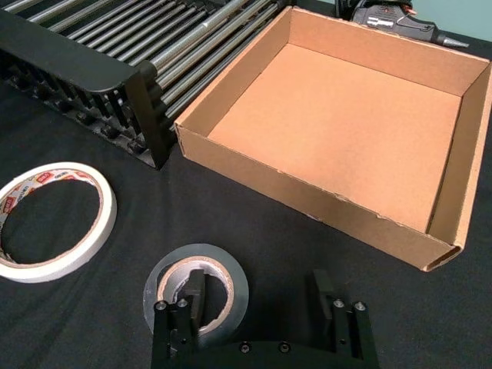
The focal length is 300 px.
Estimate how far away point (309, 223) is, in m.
0.22
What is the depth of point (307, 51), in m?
0.34
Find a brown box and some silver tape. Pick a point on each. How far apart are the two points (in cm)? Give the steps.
Brown box: at (350, 124), depth ≈ 27.4 cm
Silver tape: at (237, 294), depth ≈ 17.6 cm
Offset across the image ≈ 15.6 cm
Depth offset = 27.4 - 17.6 = 9.8 cm
Distance = √(offset across the image² + depth offset²) = √(15.6² + 9.8²) = 18.4 cm
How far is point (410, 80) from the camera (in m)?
0.31
